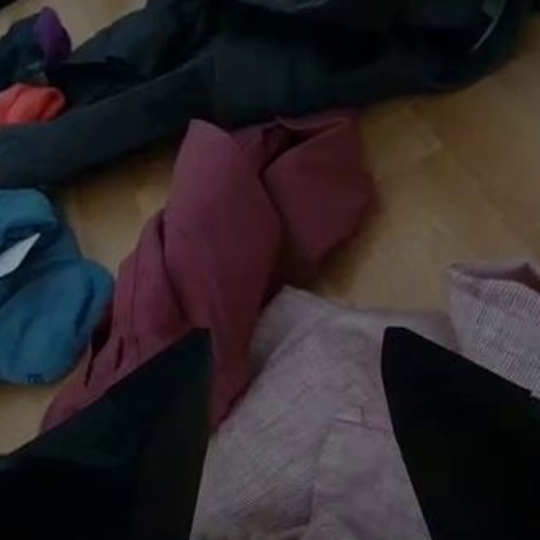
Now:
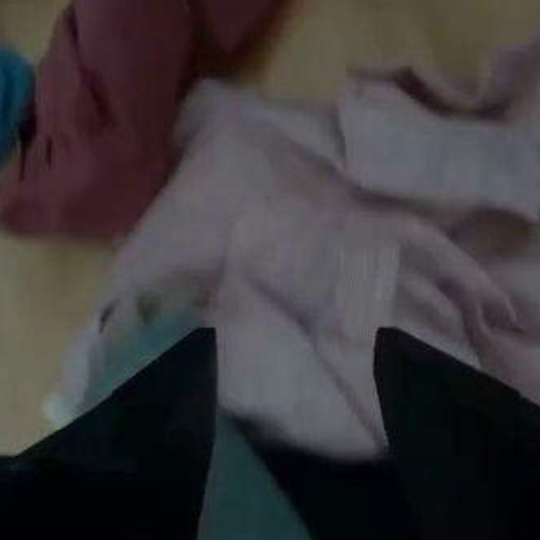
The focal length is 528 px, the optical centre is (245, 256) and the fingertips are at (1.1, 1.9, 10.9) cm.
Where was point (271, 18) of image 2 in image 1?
[356, 233]
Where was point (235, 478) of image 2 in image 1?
out of view
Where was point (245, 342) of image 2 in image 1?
out of view
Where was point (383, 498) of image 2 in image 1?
out of view
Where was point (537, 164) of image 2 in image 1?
out of view
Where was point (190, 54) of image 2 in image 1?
[274, 263]
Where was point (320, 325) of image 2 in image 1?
out of view
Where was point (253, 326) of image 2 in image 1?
out of view
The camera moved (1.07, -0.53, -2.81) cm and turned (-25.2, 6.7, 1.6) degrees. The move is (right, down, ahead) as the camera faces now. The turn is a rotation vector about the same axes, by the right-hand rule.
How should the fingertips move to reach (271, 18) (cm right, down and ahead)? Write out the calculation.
Same point in image 1: (356, 233)
Lens distortion: small
With the camera's turn undone = (356, 233) rotated by (25.2, -6.7, -1.6) degrees = (297, -21)
Shift in y = -21 - 18 = -39 px
Pixels from centre = -21 - 256 = -277 px
Depth = (focal length * move down - pixels from centre * move ahead) / shift = (528 * (-0.53) - (-277) * (-2.81)) / (-39) = (-279.84 - 778.37) / (-39) = -1058.21 / (-39) = 27.1 cm
Right of the camera ≈ 1.4 cm
Down from the camera ≈ -12.4 cm
From the fingertips = (right, down, depth) - fingertips = (1.4, -12.4, 27.1) - (1.1, 1.9, 10.9) = (0.3, -14.3, 16.2) cm
Between the fingers? no
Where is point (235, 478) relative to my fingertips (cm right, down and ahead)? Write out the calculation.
Same point in image 1: out of view, so can't triangulate
Depth ≈ 19.1 cm
Right of the camera = (x - centre x) * depth / focal length = (235 - 245) * 19.1 / 528 = -0.4 cm
Down from the camera = (y - centre y) * depth / focal length = (478 - 256) * 19.1 / 528 = 8.0 cm
From the fingertips = (right, down, depth) - fingertips = (-0.4, 8.0, 19.1) - (1.1, 1.9, 10.9) = (-1.5, 6.1, 8.2) cm
Between the fingers? no
